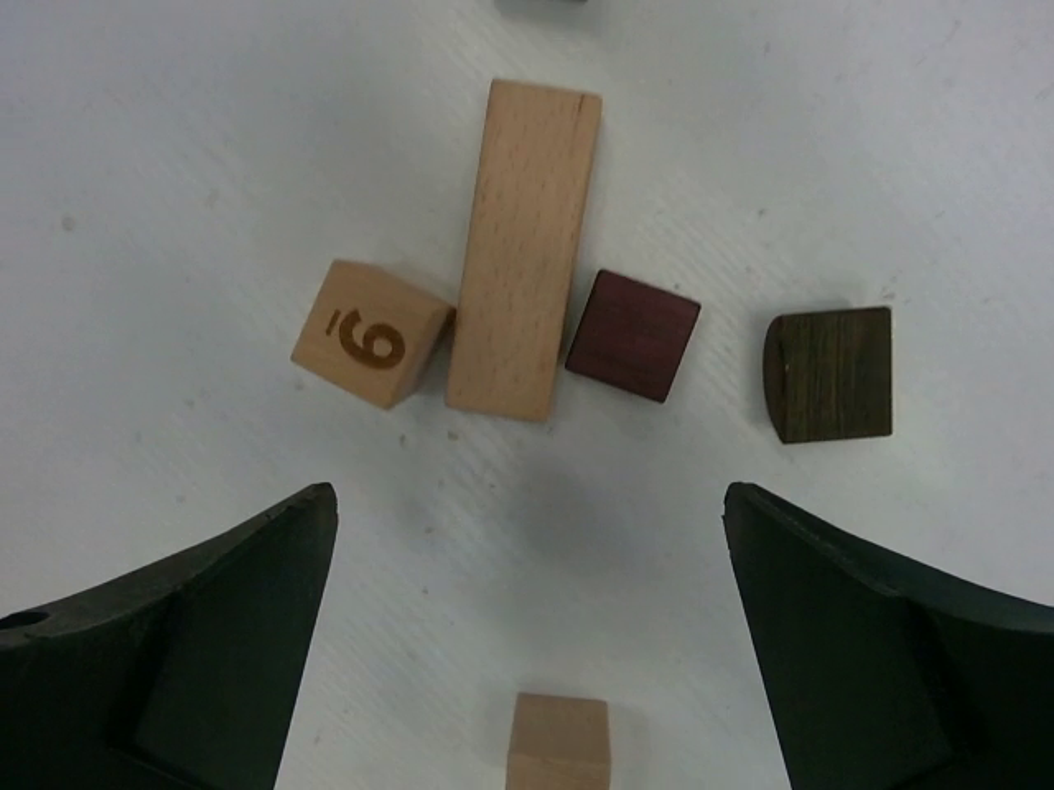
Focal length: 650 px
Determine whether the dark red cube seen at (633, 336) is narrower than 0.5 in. No
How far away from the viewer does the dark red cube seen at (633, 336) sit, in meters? Depth: 0.173 m.
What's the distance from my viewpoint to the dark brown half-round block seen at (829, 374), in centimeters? Close to 16.8 cm.
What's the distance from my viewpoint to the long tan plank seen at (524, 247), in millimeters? 171 mm or so.
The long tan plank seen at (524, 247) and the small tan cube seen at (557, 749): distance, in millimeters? About 141 mm apart.
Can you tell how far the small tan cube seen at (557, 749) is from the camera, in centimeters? I'd say 18.3 cm.
